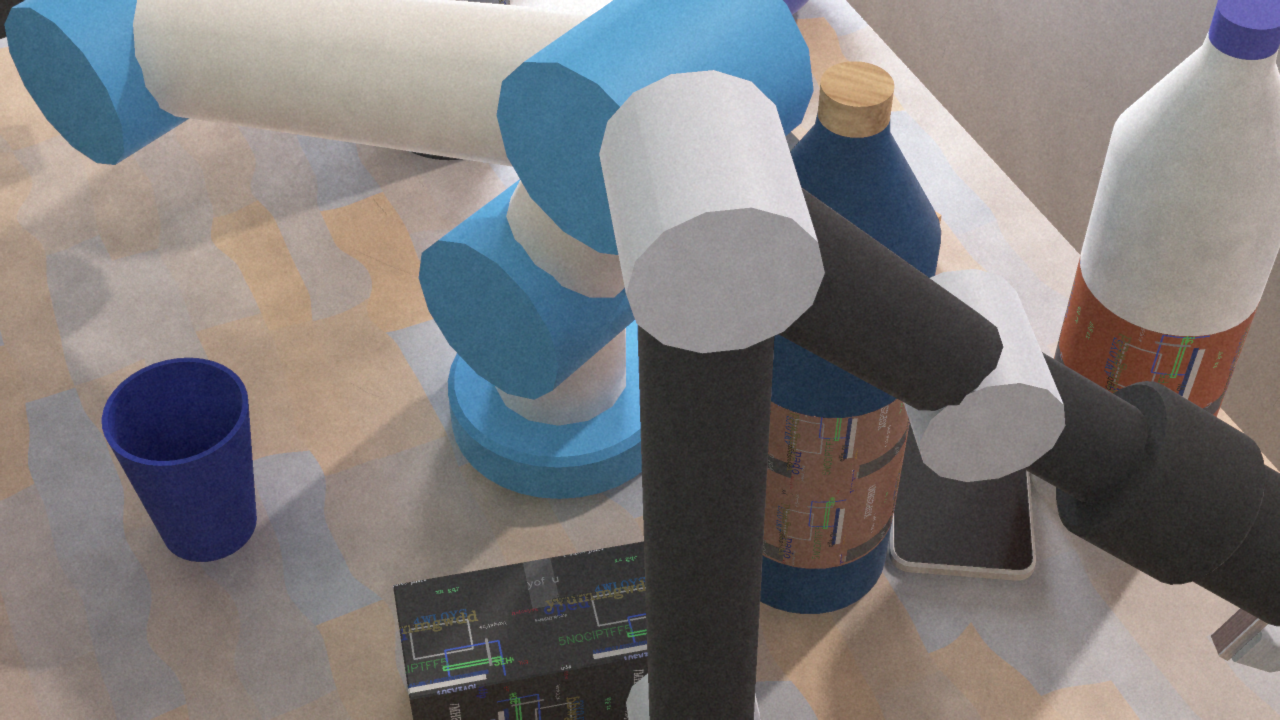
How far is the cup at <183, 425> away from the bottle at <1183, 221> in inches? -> about 20.4 inches
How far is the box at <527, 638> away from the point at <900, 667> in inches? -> about 8.0 inches
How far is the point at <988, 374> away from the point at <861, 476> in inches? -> about 7.8 inches
